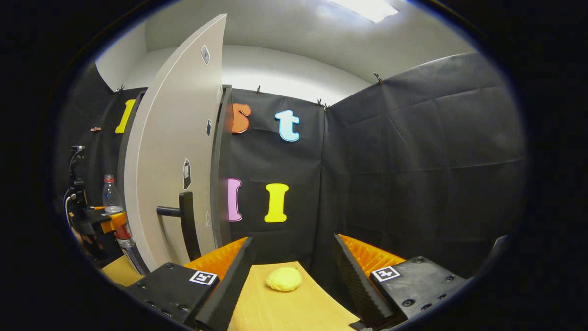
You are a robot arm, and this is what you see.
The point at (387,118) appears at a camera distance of 628 mm.
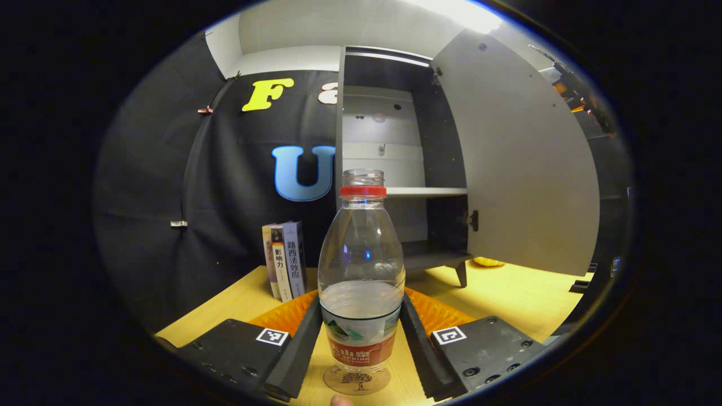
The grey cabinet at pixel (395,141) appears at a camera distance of 699 mm.
